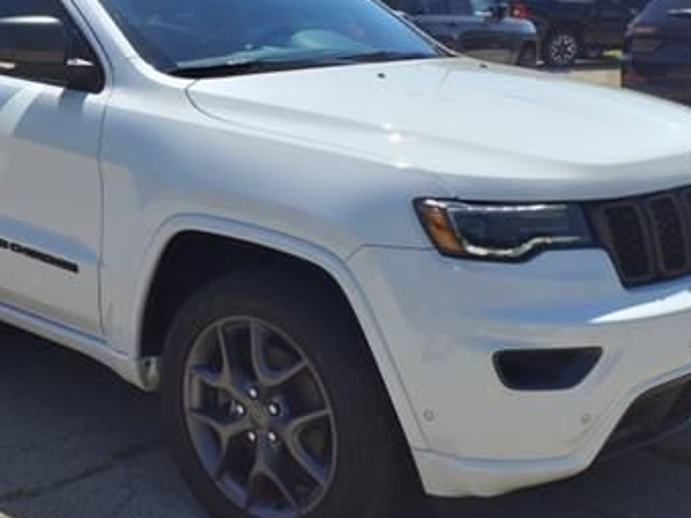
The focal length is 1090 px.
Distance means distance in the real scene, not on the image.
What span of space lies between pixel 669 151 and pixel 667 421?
0.73 meters

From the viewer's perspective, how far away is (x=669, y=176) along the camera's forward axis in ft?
9.87

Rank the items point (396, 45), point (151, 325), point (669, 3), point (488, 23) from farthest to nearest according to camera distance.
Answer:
1. point (488, 23)
2. point (669, 3)
3. point (396, 45)
4. point (151, 325)

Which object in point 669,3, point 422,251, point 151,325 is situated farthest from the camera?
point 669,3

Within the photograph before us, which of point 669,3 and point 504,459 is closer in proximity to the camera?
point 504,459

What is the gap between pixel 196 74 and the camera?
3.41 m

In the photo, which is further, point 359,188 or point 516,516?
point 516,516

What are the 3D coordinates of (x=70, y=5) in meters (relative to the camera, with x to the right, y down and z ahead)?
(-0.92, -0.85, 3.57)

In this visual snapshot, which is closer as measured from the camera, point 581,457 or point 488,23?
point 581,457

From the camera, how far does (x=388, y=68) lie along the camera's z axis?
3834 mm

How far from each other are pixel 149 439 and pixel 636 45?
8914 millimetres

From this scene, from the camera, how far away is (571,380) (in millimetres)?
2726

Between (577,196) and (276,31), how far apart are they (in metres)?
1.53

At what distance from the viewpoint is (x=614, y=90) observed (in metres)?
3.87

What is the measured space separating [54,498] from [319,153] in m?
1.53

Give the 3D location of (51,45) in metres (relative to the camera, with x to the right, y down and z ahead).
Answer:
(-0.92, -0.67, 3.34)

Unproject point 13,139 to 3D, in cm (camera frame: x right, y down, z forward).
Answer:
(-113, -41, 362)

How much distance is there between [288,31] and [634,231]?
1.60m

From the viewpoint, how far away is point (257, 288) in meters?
3.02

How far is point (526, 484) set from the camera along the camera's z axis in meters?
2.83

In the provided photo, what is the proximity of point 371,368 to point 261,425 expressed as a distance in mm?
449

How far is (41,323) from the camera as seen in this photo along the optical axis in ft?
12.2

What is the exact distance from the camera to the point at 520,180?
2.74m
